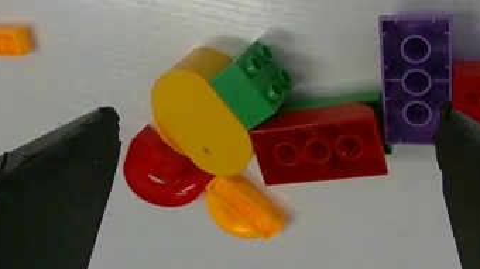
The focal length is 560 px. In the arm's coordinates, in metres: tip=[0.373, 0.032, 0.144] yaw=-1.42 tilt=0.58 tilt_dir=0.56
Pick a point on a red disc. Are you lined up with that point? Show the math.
Red disc: at (157, 173)
Where the gripper would land: (357, 1)
Error right in the image: about -0.109 m
Error up in the image: about -0.105 m
Image right, in the arm's axes = (cos(yaw), sin(yaw)) = (cos(-1.42), sin(-1.42)) = (0.150, -0.989)
Image up, in the arm's axes = (-sin(yaw), cos(yaw)) = (0.989, 0.150)
Move = error right * image right + error up * image up = -0.109 * (0.150, -0.989) + (-0.105) * (0.989, 0.150) = (-0.120, 0.092) m
Goal = tip + move = (0.373, 0.032) + (-0.120, 0.092) = (0.253, 0.124) m
Distance to move = sqrt((-0.120)^2 + 0.092^2) = 0.151 m
Lined up (within 0.02 m)? 0.151 >= 0.02, so no
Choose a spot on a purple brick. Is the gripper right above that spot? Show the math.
Purple brick: at (415, 78)
Where the gripper would land: (357, 1)
Error right in the image: about 0.031 m
Error up in the image: about -0.030 m
Image right, in the arm's axes = (cos(yaw), sin(yaw)) = (cos(-1.42), sin(-1.42)) = (0.150, -0.989)
Image up, in the arm's axes = (-sin(yaw), cos(yaw)) = (0.989, 0.150)
Move = error right * image right + error up * image up = 0.031 * (0.150, -0.989) + (-0.030) * (0.989, 0.150) = (-0.025, -0.035) m
Goal = tip + move = (0.373, 0.032) + (-0.025, -0.035) = (0.348, -0.003) m
Distance to move = sqrt((-0.025)^2 + (-0.035)^2) = 0.043 m
Lined up (within 0.02 m)? 0.043 >= 0.02, so no
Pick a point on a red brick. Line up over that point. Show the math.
Red brick: at (321, 142)
Where the gripper would land: (357, 1)
Error right in the image: about -0.011 m
Error up in the image: about -0.064 m
Image right, in the arm's axes = (cos(yaw), sin(yaw)) = (cos(-1.42), sin(-1.42)) = (0.150, -0.989)
Image up, in the arm's axes = (-sin(yaw), cos(yaw)) = (0.989, 0.150)
Move = error right * image right + error up * image up = -0.011 * (0.150, -0.989) + (-0.064) * (0.989, 0.150) = (-0.065, 0.001) m
Goal = tip + move = (0.373, 0.032) + (-0.065, 0.001) = (0.308, 0.033) m
Distance to move = sqrt((-0.065)^2 + 0.001^2) = 0.065 m
Lined up already (within 0.02 m)? 0.065 >= 0.02, so no
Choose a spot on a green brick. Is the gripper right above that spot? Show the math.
Green brick: at (252, 80)
Where the gripper would land: (357, 1)
Error right in the image: about -0.045 m
Error up in the image: about -0.035 m
Image right, in the arm's axes = (cos(yaw), sin(yaw)) = (cos(-1.42), sin(-1.42)) = (0.150, -0.989)
Image up, in the arm's axes = (-sin(yaw), cos(yaw)) = (0.989, 0.150)
Move = error right * image right + error up * image up = -0.045 * (0.150, -0.989) + (-0.035) * (0.989, 0.150) = (-0.041, 0.039) m
Goal = tip + move = (0.373, 0.032) + (-0.041, 0.039) = (0.332, 0.071) m
Distance to move = sqrt((-0.041)^2 + 0.039^2) = 0.057 m
Lined up (within 0.02 m)? 0.057 >= 0.02, so no
